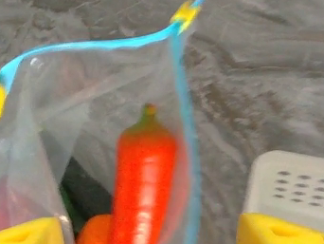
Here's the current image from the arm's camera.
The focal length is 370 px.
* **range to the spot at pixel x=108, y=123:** 0.433 m
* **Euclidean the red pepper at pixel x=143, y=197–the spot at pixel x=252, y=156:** 0.177 m
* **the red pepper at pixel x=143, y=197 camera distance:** 0.240 m
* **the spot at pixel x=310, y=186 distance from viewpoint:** 0.304 m
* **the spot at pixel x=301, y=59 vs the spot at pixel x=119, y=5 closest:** the spot at pixel x=301, y=59
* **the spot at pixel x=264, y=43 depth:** 0.454 m
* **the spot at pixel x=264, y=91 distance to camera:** 0.419 m
